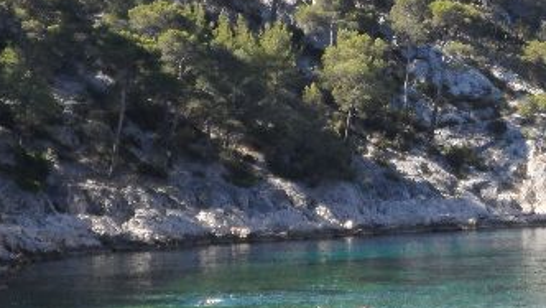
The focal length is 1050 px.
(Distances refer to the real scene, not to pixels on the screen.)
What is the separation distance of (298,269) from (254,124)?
28057 millimetres

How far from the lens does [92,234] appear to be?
193 ft

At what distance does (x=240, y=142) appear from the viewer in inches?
2943

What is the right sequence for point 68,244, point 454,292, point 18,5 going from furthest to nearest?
point 18,5 → point 68,244 → point 454,292

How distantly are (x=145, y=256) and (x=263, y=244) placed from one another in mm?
8869

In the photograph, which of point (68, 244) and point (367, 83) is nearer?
point (68, 244)

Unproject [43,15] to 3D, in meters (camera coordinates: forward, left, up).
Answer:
(68.46, 14.12, 8.58)

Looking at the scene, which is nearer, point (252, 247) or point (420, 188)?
point (252, 247)

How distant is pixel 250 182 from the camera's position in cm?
6949

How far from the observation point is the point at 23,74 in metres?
61.4

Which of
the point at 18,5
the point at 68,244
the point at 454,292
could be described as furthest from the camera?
the point at 18,5

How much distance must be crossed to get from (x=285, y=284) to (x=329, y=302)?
6003mm

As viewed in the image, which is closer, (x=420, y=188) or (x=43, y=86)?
(x=43, y=86)

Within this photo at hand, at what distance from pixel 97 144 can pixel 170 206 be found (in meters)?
6.69

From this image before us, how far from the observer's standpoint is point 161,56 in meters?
69.8

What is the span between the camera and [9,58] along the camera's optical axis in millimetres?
61483

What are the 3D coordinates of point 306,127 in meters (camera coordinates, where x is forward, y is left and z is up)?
(72.84, -2.34, 1.80)

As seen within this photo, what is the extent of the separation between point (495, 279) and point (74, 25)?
3881 cm

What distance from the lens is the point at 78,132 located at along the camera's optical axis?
6771 cm

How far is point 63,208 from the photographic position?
60881mm

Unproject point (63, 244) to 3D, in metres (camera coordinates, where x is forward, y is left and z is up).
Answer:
(56.45, 10.72, -4.70)

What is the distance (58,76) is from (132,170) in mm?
10144

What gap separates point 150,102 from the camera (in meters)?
72.9
